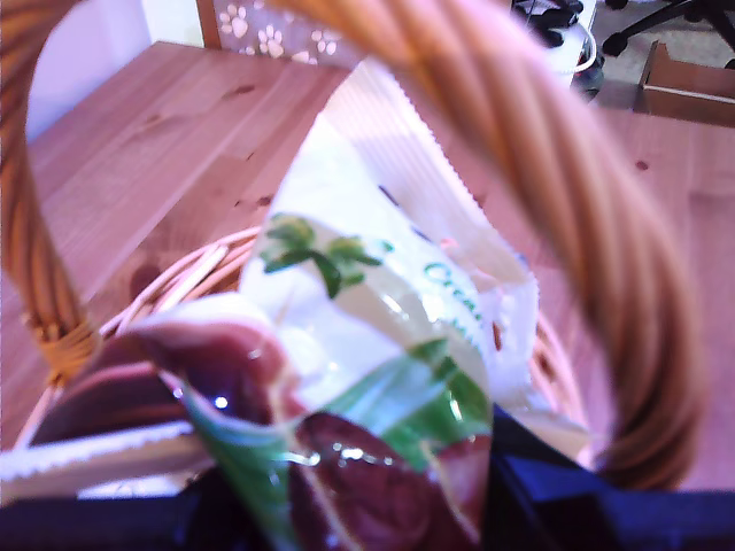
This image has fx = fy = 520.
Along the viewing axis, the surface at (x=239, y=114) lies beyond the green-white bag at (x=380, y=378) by 0.41 m.
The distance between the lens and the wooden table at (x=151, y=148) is 0.47 m.
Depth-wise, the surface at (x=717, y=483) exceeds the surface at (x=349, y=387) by 0.18 m.
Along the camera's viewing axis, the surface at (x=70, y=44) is 0.51 m out.
